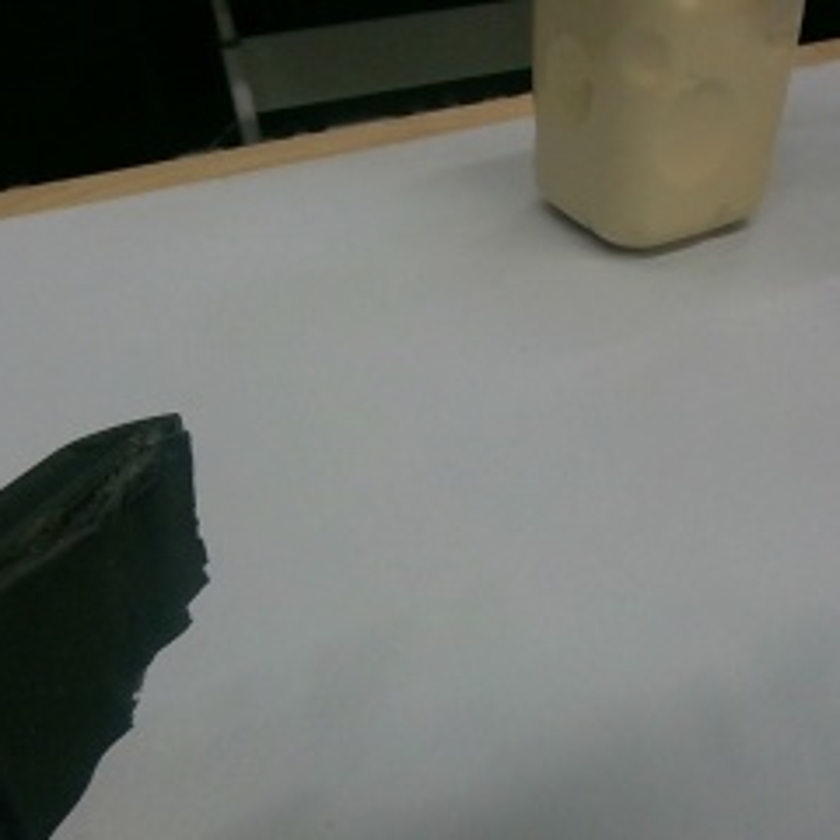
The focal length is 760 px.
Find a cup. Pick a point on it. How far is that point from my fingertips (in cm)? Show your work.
Where the fingertips would meet: pixel (566, 465), depth ≈ 11.2 cm
Cup: pixel (666, 113), depth ≈ 27.1 cm
Forward = object depth - fingertip depth = 27.1 - 11.2 = 15.9 cm
Right of the fingertips ≈ 5.1 cm
Down from the fingertips ≈ -11.7 cm
Distance = sqrt(forward^2 + right^2 + down^2) = sqrt(15.9^2 + 5.1^2 + (-11.7)^2) = 20.4 cm
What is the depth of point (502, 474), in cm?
21.7
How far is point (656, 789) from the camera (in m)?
0.149
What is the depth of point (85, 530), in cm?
6.7
